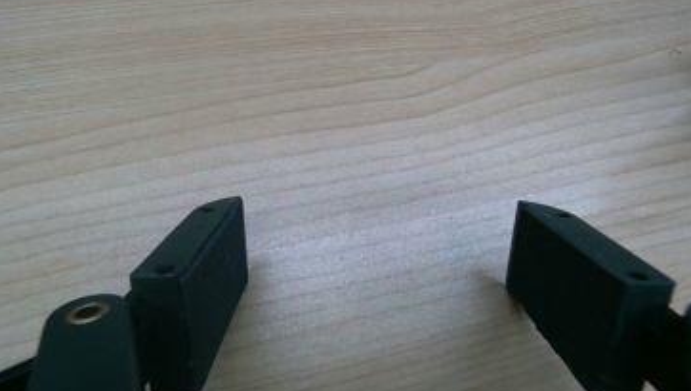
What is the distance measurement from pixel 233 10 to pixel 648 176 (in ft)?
0.505

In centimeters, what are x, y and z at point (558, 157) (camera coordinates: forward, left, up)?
(13.0, -6.6, 1.2)

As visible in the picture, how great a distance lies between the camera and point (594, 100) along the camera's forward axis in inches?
5.62

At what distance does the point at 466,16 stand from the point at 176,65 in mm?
110

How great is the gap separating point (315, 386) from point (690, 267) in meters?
0.105

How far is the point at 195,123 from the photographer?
0.131 meters

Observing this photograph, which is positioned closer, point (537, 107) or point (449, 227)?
point (449, 227)

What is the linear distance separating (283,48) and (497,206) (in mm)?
92

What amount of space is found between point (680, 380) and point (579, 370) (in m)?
0.016

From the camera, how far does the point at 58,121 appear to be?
0.130m

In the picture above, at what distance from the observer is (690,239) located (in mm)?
117

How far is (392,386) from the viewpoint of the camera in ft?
0.311

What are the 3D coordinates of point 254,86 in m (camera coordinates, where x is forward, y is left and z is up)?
(0.140, 0.031, 0.037)

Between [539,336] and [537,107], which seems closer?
[539,336]

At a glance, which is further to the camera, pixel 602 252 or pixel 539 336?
pixel 539 336

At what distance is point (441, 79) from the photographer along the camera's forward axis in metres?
0.145

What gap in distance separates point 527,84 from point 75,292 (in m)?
0.152

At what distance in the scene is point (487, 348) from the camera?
10.0cm

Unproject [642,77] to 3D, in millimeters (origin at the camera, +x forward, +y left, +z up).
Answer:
(149, -106, 42)

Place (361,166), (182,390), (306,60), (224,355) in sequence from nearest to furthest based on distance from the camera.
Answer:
(182,390) → (224,355) → (361,166) → (306,60)

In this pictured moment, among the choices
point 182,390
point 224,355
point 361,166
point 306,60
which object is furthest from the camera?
point 306,60

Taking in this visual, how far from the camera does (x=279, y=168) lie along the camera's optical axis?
12.4cm

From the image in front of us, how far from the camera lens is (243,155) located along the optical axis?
12.6 cm
